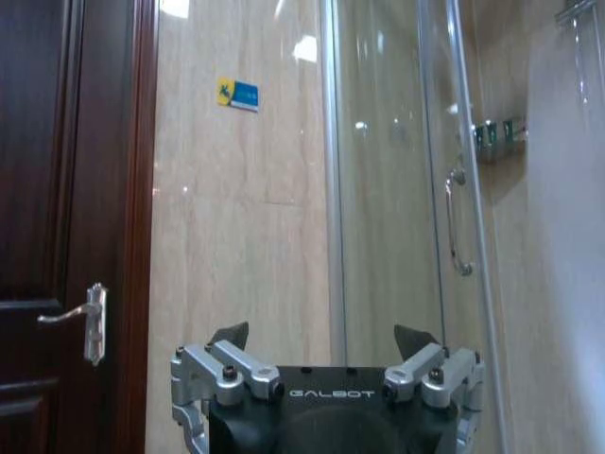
The distance from the camera to the spot at pixel [466, 282] is 592 mm.
Ranking the spot at pixel [254, 29] and the spot at pixel [89, 189] by depth, the farther comes out as the spot at pixel [254, 29].
Of the two, the spot at pixel [196, 323] and the spot at pixel [292, 26], the one nearest the camera is the spot at pixel [196, 323].
In camera coordinates, the spot at pixel [588, 52] has a depth of 1093 mm.
The real-world distance between the spot at pixel [292, 26] and the spot at pixel [254, 29] is approximately 134 mm.
